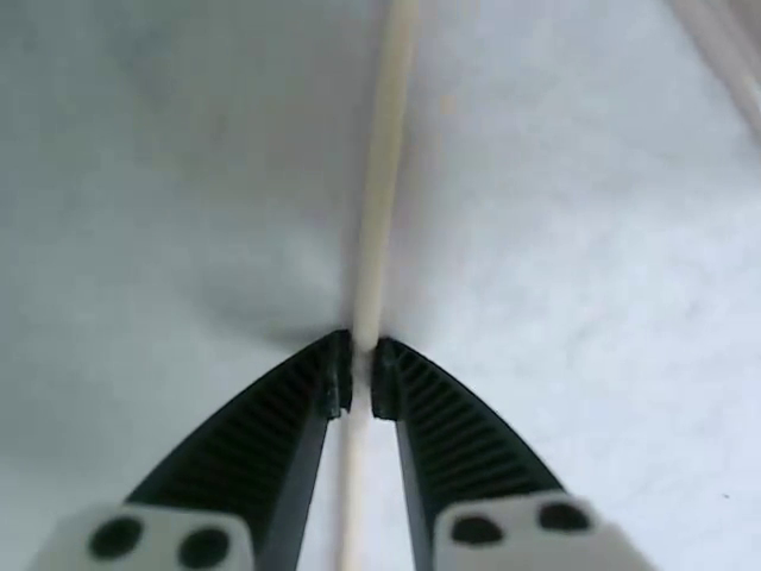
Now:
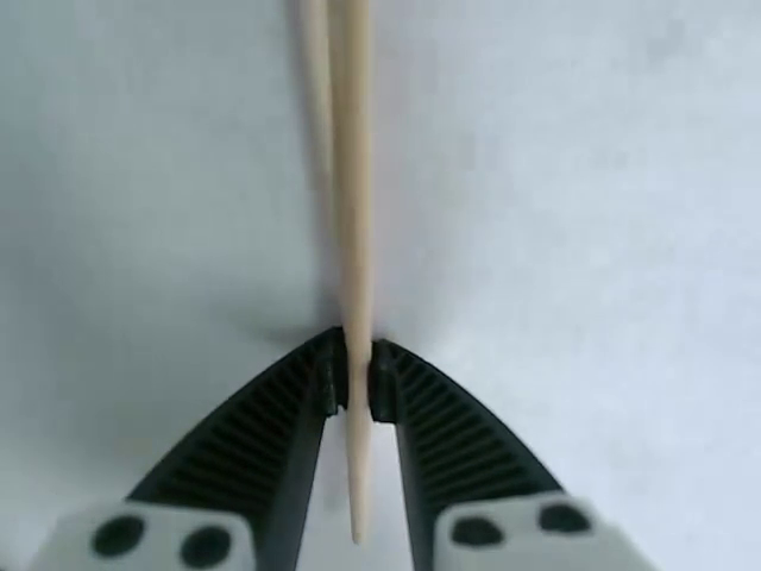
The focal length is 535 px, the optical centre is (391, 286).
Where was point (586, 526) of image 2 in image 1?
on the gripper
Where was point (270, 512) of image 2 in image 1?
on the gripper
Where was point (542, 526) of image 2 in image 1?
on the gripper
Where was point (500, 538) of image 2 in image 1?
on the gripper
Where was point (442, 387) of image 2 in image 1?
on the gripper
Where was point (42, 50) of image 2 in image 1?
out of view
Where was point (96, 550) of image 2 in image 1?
on the gripper
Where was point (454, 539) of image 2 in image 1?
on the gripper
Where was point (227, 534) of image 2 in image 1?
on the gripper
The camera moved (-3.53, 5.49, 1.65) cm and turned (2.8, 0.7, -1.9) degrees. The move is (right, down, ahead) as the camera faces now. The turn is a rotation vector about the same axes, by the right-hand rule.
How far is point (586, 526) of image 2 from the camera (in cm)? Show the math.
Match in image 1: it moves with the camera, so can't triangulate
Depth by eye ≈ 7.8 cm
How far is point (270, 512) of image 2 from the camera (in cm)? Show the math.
Match in image 1: it moves with the camera, so can't triangulate
Depth by eye ≈ 8.6 cm
